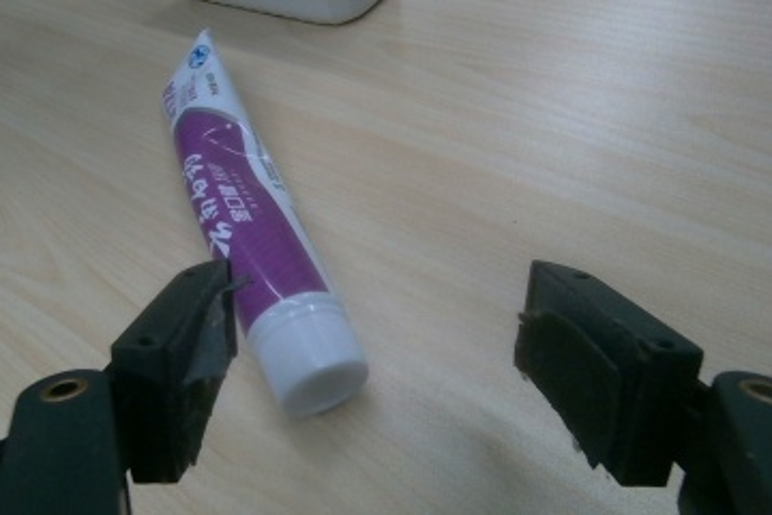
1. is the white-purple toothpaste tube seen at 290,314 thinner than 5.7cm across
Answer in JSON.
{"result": true}
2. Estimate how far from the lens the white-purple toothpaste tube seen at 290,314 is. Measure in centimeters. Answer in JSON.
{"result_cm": 12.5}
